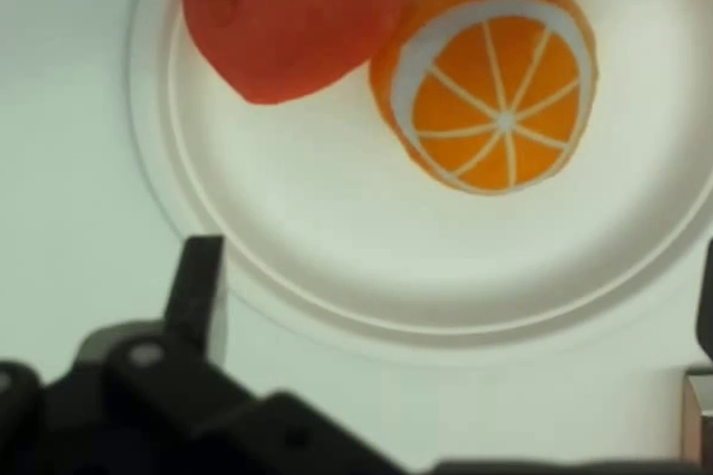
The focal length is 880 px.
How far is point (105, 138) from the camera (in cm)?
27.5
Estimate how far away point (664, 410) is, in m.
0.292
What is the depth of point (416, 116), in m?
0.211
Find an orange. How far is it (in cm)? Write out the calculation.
Location: (485, 60)
Opposite edges: (380, 111), (594, 57)
Size in pixels = √((594 − 380)² + (111 − 57)²) = 221 px
Physical size ≈ 5.3 cm
Distance from the camera = focal length × physical size ÷ size in pixels = 880 × 5.3 ÷ 221 = 21.1 cm
